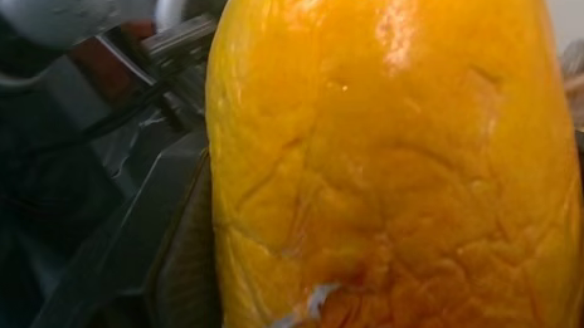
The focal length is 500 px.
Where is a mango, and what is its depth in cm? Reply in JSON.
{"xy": [400, 122], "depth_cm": 5.7}
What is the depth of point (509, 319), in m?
0.058
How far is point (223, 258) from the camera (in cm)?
6.6
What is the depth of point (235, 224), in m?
0.063
